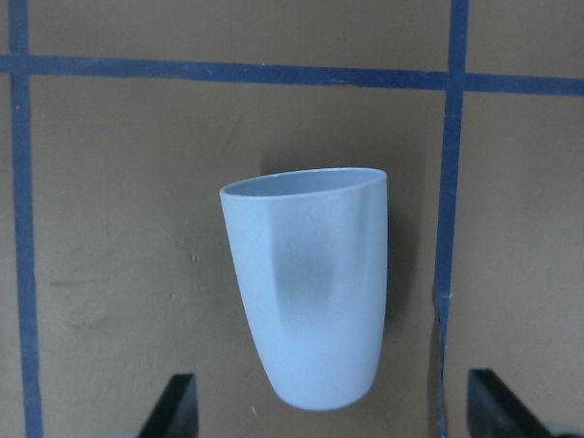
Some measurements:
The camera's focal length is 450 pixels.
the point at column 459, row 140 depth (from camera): 249mm
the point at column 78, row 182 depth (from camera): 243mm
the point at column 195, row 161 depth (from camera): 245mm
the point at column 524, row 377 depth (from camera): 267mm
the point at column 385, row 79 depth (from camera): 243mm
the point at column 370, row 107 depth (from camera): 245mm
